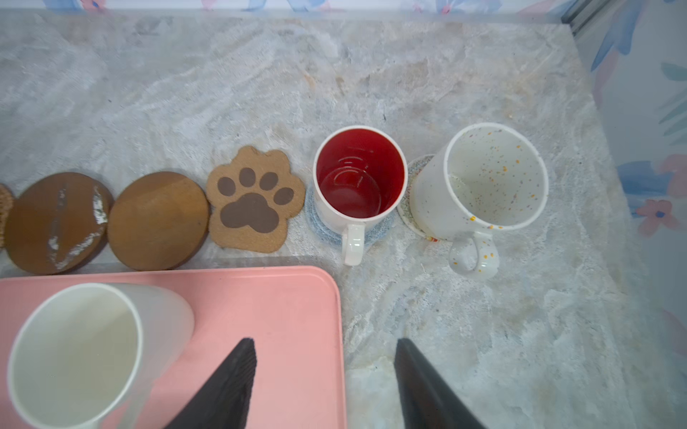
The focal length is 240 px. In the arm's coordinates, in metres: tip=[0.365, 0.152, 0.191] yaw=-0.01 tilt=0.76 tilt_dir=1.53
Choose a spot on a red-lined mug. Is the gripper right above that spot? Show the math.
Red-lined mug: at (361, 167)
Where the gripper would land: (318, 312)
Error right in the image ≈ 0.049 m
Error up in the image ≈ 0.148 m
Image right, in the arm's axes = (cos(yaw), sin(yaw)) = (cos(-0.01), sin(-0.01)) = (1.000, -0.010)
Image up, in the arm's axes = (-sin(yaw), cos(yaw)) = (0.010, 1.000)
Move = error right × image right + error up × image up = 0.049 × (1.000, -0.010) + 0.148 × (0.010, 1.000) = (0.050, 0.148) m
Goal = tip + move = (0.365, 0.152) + (0.050, 0.148) = (0.415, 0.300) m
Distance to move = √(0.050² + 0.148²) = 0.156 m
Lined up (within 0.02 m)? 0.156 ≥ 0.02, so no
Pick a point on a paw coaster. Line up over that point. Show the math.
Paw coaster: at (256, 194)
Where the gripper would land: (318, 312)
Error right in the image ≈ -0.074 m
Error up in the image ≈ 0.125 m
Image right, in the arm's axes = (cos(yaw), sin(yaw)) = (cos(-0.01), sin(-0.01)) = (1.000, -0.010)
Image up, in the arm's axes = (-sin(yaw), cos(yaw)) = (0.010, 1.000)
Move = error right × image right + error up × image up = -0.074 × (1.000, -0.010) + 0.125 × (0.010, 1.000) = (-0.073, 0.126) m
Goal = tip + move = (0.365, 0.152) + (-0.073, 0.126) = (0.292, 0.278) m
Distance to move = √((-0.073)² + 0.126²) = 0.146 m
Lined up to begin with (within 0.02 m)? 0.146 ≥ 0.02, so no
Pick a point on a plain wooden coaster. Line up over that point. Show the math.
Plain wooden coaster: at (158, 215)
Where the gripper would land: (318, 312)
Error right in the image ≈ -0.180 m
Error up in the image ≈ 0.099 m
Image right, in the arm's axes = (cos(yaw), sin(yaw)) = (cos(-0.01), sin(-0.01)) = (1.000, -0.010)
Image up, in the arm's axes = (-sin(yaw), cos(yaw)) = (0.010, 1.000)
Move = error right × image right + error up × image up = -0.180 × (1.000, -0.010) + 0.099 × (0.010, 1.000) = (-0.179, 0.101) m
Goal = tip + move = (0.365, 0.152) + (-0.179, 0.101) = (0.186, 0.253) m
Distance to move = √((-0.179)² + 0.101²) = 0.206 m
Lined up to begin with (within 0.02 m)? 0.206 ≥ 0.02, so no
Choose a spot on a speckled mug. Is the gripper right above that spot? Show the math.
Speckled mug: at (480, 188)
Where the gripper would land: (318, 312)
Error right in the image ≈ 0.183 m
Error up in the image ≈ 0.124 m
Image right, in the arm's axes = (cos(yaw), sin(yaw)) = (cos(-0.01), sin(-0.01)) = (1.000, -0.010)
Image up, in the arm's axes = (-sin(yaw), cos(yaw)) = (0.010, 1.000)
Move = error right × image right + error up × image up = 0.183 × (1.000, -0.010) + 0.124 × (0.010, 1.000) = (0.184, 0.122) m
Goal = tip + move = (0.365, 0.152) + (0.184, 0.122) = (0.549, 0.274) m
Distance to move = √(0.184² + 0.122²) = 0.221 m
Lined up (within 0.02 m)? 0.221 ≥ 0.02, so no
